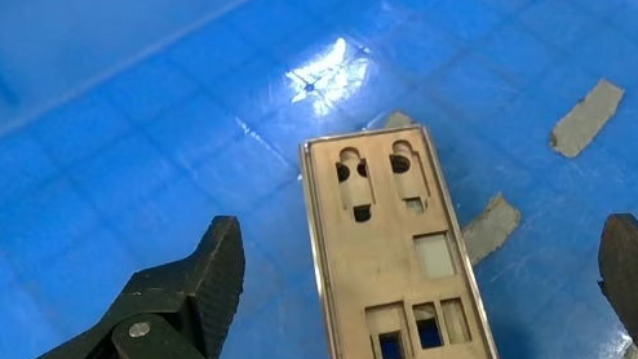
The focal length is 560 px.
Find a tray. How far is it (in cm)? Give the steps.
Location: (408, 306)
Edges: (324, 316), (478, 292)
Apparent size = sqrt((478 - 324)**2 + (316 - 292)**2) = 156 px
Real size ~ 4.7 cm
Distance = focal length * real size / apparent size = 560 * 4.7 / 156 = 16.9 cm
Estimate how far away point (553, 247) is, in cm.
20.1
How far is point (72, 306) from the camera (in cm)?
18.7
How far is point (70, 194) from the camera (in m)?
0.216
